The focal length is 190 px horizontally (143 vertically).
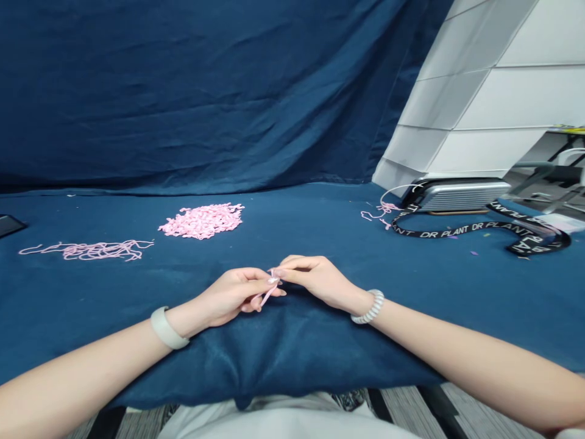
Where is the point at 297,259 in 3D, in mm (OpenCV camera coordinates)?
(6, 76, 276)

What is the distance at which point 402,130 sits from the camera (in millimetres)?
621

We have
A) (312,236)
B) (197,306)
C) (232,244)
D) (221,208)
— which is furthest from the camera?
(221,208)

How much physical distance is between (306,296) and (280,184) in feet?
1.659

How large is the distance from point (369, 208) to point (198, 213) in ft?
1.597

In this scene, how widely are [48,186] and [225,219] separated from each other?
748 mm

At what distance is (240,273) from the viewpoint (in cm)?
26.5

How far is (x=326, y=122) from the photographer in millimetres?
567

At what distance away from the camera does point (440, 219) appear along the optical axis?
572 mm

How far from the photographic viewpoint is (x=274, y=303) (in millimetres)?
291

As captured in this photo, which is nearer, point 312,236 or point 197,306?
point 197,306

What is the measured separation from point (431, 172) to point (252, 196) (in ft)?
1.658

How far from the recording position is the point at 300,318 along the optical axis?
10.61 inches

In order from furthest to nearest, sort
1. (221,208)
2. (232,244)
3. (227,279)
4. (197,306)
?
1. (221,208)
2. (232,244)
3. (227,279)
4. (197,306)

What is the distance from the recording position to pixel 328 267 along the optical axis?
0.899ft

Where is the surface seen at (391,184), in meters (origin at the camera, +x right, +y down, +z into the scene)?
(0.334, -0.160, 0.717)

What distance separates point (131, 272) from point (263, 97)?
2.064ft

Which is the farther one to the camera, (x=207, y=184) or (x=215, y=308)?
(x=207, y=184)

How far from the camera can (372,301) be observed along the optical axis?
24.7 cm

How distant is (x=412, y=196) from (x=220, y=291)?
21.79 inches

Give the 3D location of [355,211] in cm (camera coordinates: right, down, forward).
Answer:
(17.4, -3.1, 57.8)

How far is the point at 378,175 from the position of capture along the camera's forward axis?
2.517ft

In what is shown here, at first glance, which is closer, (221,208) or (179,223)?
(179,223)
